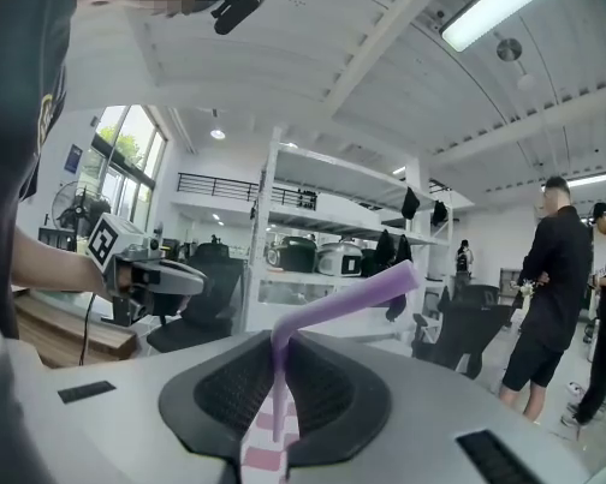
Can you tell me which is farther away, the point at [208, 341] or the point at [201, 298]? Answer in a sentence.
Of the point at [208, 341] and the point at [201, 298], the more distant from the viewpoint is the point at [201, 298].
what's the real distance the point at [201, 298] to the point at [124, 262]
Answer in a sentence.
As the crow flies, the point at [201, 298] to the point at [124, 262] is 1.39 m.
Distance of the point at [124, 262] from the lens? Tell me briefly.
The camera depth at the point at [124, 262] is 0.18 m.
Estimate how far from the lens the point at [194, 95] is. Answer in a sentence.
The range from the camera to the point at [194, 95] is 1.42 m.
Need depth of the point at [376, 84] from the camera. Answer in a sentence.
The range from the camera to the point at [376, 84] is 1.43 m.
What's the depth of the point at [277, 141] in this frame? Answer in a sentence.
From where the picture was taken, the point at [277, 141] is about 1.10 m away.
